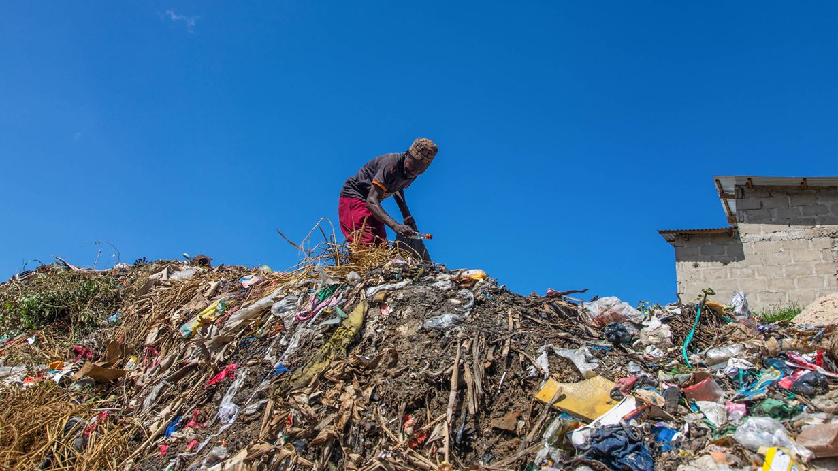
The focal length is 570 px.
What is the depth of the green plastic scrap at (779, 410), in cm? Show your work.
Edge pixels: (758, 404), (800, 413)
Physical size ≈ 21.9 cm
Size in the image = √((800 − 758)² + (413 − 404)²) = 43 px
Distance from the camera = focal length × physical size ÷ size in the image = 570 × 21.9 ÷ 43 = 290.3 cm
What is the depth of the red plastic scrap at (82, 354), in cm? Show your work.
Edge pixels: (72, 351), (93, 351)
Physical size ≈ 20.5 cm
Size in the image = 93 − 72 = 21 px
Distance from the camera = focal length × physical size ÷ size in the image = 570 × 20.5 ÷ 21 = 556.4 cm
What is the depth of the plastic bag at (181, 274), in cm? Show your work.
Edge pixels: (169, 279), (196, 270)
Physical size ≈ 33.4 cm
Size in the image = √((196 − 169)² + (279 − 270)²) = 28 px
Distance from the camera = focal length × physical size ÷ size in the image = 570 × 33.4 ÷ 28 = 679.9 cm
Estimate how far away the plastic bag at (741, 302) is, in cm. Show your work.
Edge pixels: (737, 290), (743, 318)
Physical size ≈ 24.6 cm
Size in the image = √((743 − 737)² + (318 − 290)²) = 29 px
Distance from the camera = focal length × physical size ÷ size in the image = 570 × 24.6 ÷ 29 = 483.5 cm
